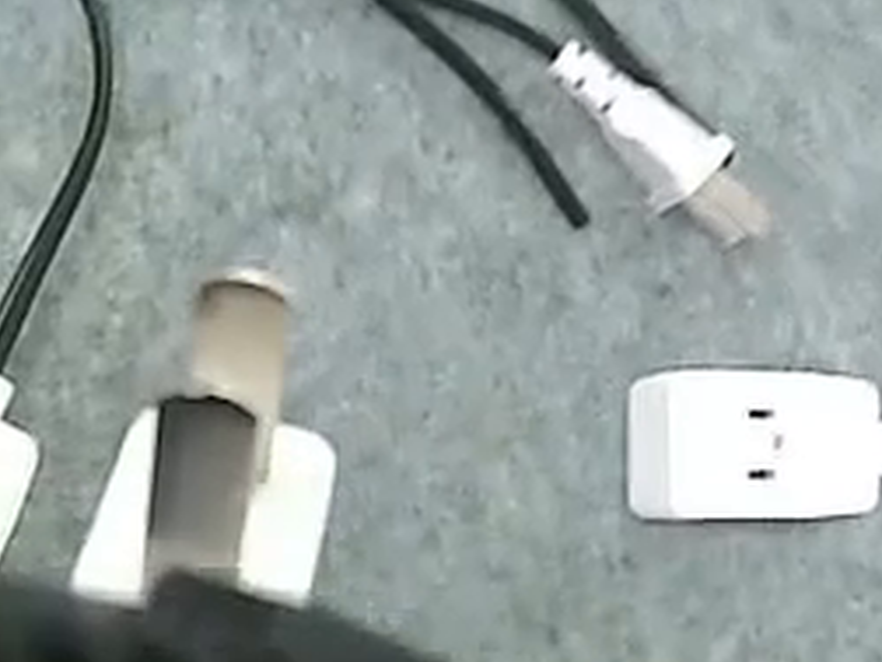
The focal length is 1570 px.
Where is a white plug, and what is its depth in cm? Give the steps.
Location: (726, 446)
Opposite edges: (766, 373), (766, 520)
Size in pixels = 520 − 373 = 147 px
Actual size ≈ 2.9 cm
Distance from the camera = focal length × actual size ÷ size in pixels = 1570 × 2.9 ÷ 147 = 31.0 cm
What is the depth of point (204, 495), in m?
0.099
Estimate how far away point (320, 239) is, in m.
0.307
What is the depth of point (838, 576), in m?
0.343
